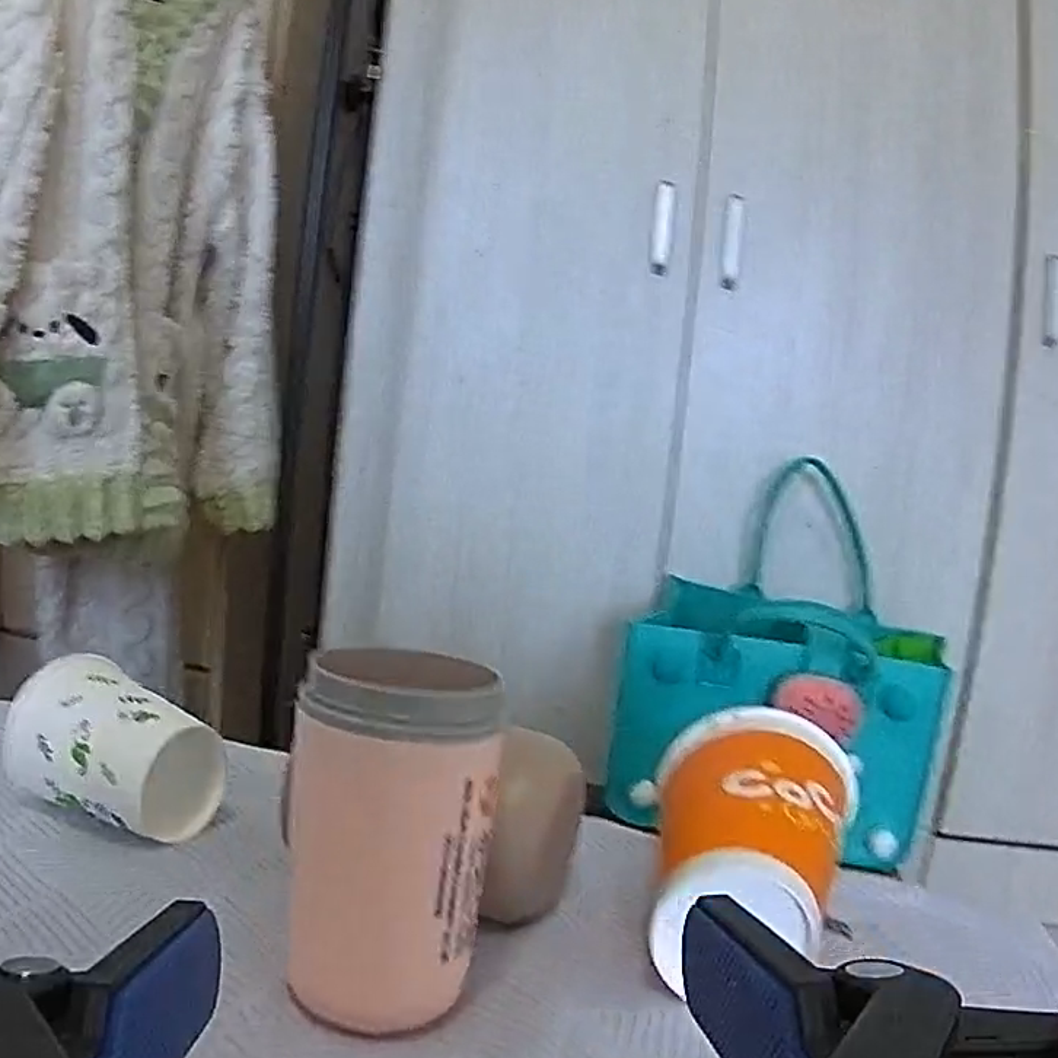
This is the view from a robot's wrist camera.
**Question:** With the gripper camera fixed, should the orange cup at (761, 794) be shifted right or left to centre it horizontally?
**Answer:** left

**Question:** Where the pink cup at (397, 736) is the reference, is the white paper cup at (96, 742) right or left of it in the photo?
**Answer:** left

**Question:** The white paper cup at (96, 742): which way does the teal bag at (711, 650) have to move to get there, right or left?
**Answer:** left

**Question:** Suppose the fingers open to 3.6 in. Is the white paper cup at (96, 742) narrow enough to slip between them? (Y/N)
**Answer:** Y

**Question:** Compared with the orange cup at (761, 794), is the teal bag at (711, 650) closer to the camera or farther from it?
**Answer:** farther

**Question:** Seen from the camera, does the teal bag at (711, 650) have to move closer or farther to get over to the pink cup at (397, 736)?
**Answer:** closer

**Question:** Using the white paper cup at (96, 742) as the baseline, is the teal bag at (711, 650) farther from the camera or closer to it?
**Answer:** farther

